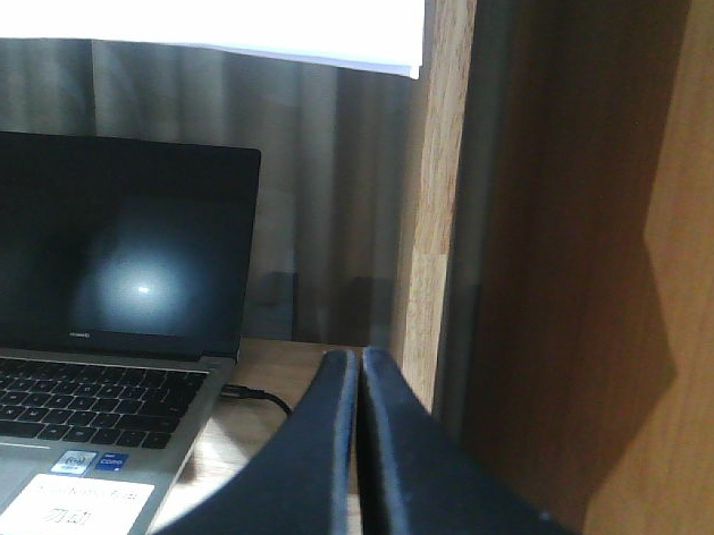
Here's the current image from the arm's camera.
<question>Point (124, 477) or point (61, 78): which one is nearer the camera?</question>
<answer>point (124, 477)</answer>
<question>What is the Euclidean distance between point (219, 219) and point (124, 477) (cm)? Digits only.</question>
<answer>25.6</answer>
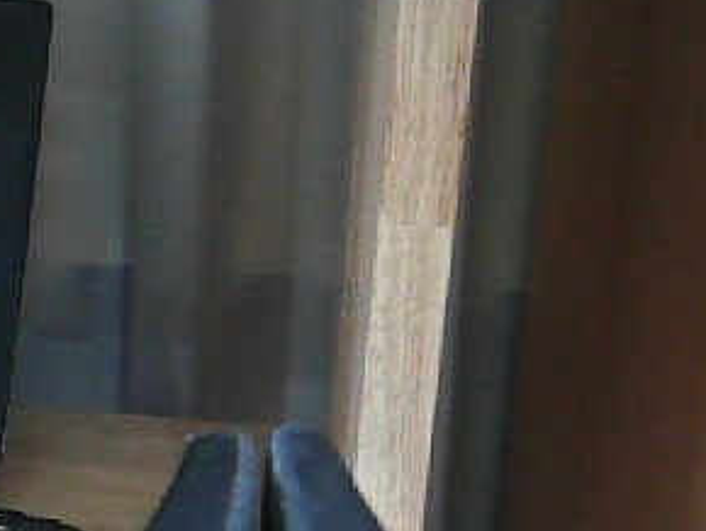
<question>Point (169, 373) or point (675, 524): which one is nearer the camera?</question>
<answer>point (675, 524)</answer>
<question>What is the Euclidean distance between point (169, 373) and point (578, 386) (cm)? Digits only.</question>
<answer>24.6</answer>
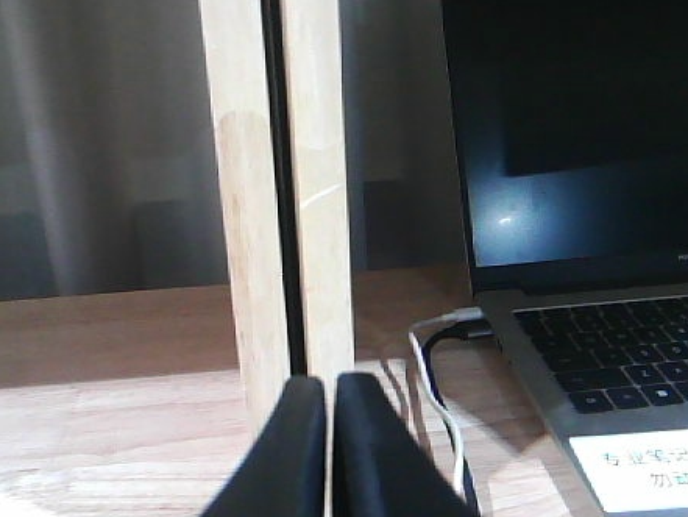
<question>Point (120, 227) or point (617, 0): which one is nearer the camera?</question>
<answer>point (617, 0)</answer>
<question>What is the Euclidean distance between point (602, 458) and point (331, 352) (cm)? Digits only.</question>
<answer>15.9</answer>
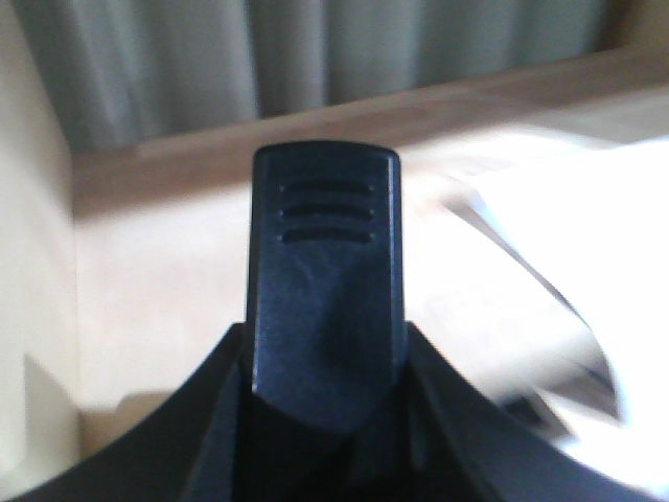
<question>Point (100, 283) or point (478, 478): which one is nearer the camera?</question>
<answer>point (478, 478)</answer>
<question>What is the Euclidean distance between point (478, 478) and point (100, 283) (cm)? Digits only.</question>
<answer>26.0</answer>
